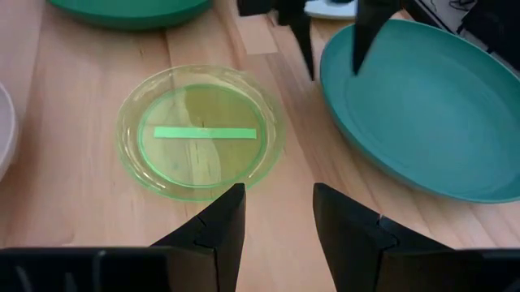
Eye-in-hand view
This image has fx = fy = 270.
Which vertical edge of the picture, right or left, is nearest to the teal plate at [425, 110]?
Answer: right
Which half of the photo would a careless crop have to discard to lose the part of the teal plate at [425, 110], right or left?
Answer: right
